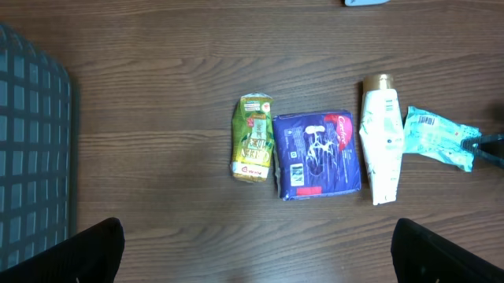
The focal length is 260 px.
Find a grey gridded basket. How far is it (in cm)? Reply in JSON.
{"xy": [37, 93], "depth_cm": 30.8}
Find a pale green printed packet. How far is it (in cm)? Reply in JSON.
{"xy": [435, 134], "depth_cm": 42.3}
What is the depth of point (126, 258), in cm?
41.4
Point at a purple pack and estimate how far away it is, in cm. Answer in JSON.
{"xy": [317, 172], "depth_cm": 37.6}
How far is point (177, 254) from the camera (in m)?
0.419
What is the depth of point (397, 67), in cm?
45.3
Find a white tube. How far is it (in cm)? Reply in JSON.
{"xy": [380, 132], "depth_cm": 41.3}
